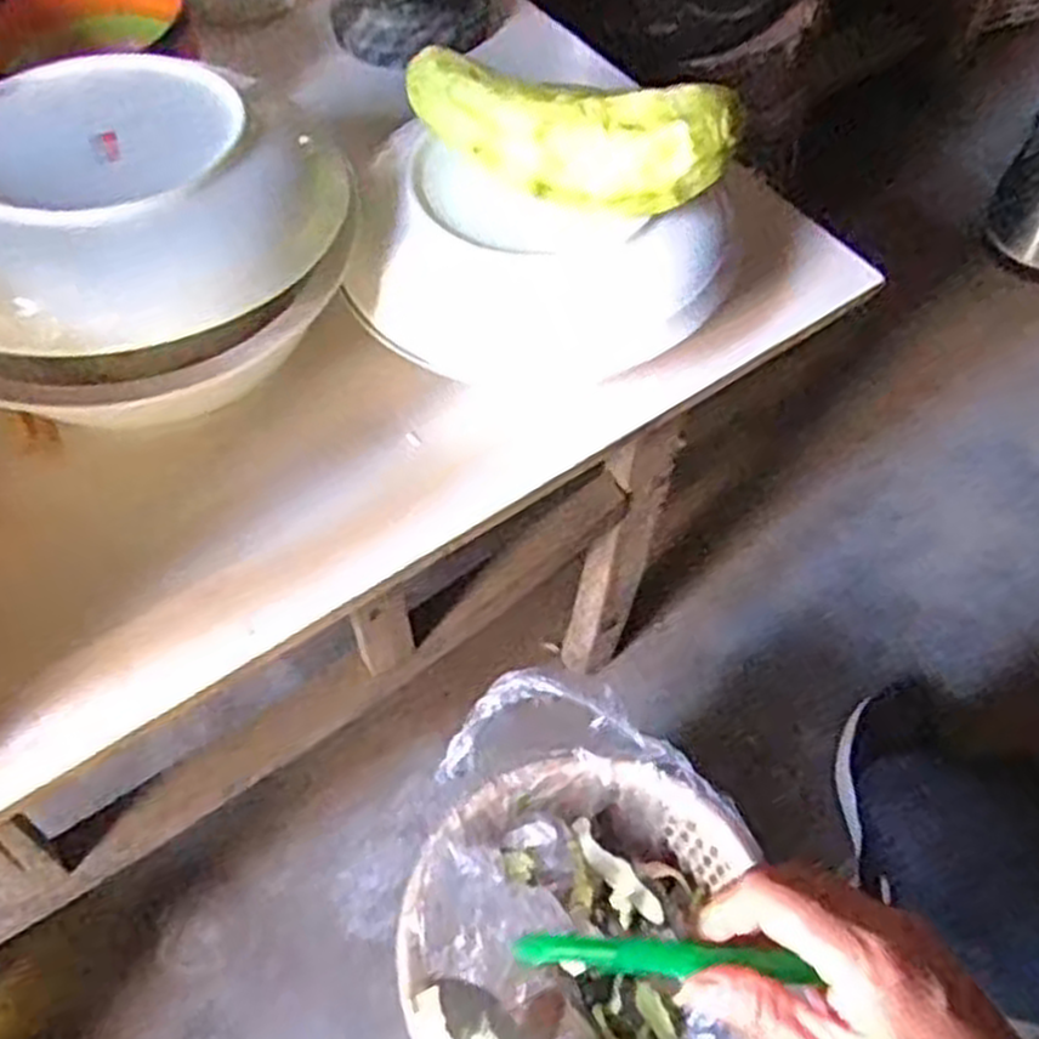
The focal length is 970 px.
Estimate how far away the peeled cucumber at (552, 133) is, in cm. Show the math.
Edge pixels: (406, 94), (739, 139)
True size ≈ 14.4 cm
Apparent size = √((739 − 406)² + (139 − 94)²) = 336 px
Depth = focal length × true size ÷ apparent size = 970 × 14.4 ÷ 336 = 41.6 cm
